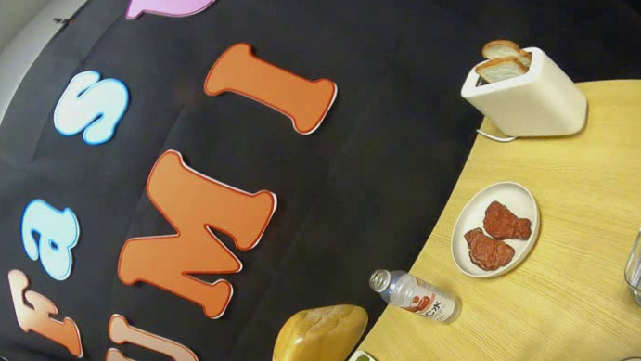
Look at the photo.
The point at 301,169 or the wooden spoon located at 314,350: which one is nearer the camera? the wooden spoon located at 314,350
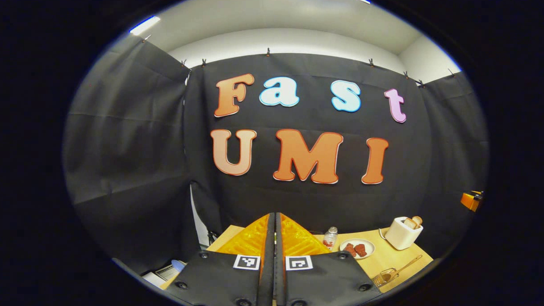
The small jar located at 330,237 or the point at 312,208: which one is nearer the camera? the small jar located at 330,237
